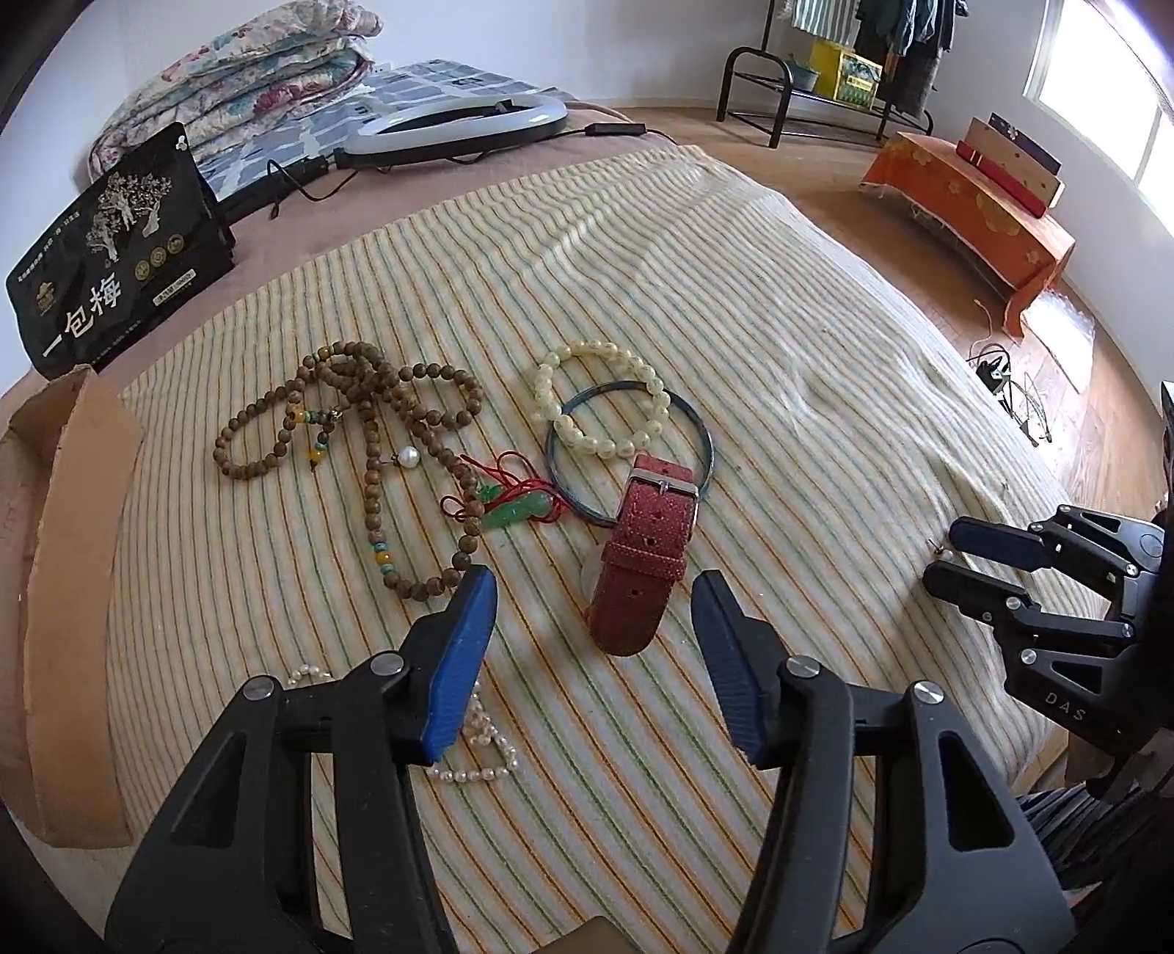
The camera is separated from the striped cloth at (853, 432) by 19.4 cm.
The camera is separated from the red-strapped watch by 10.8 cm.
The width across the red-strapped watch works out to 2.1 cm.
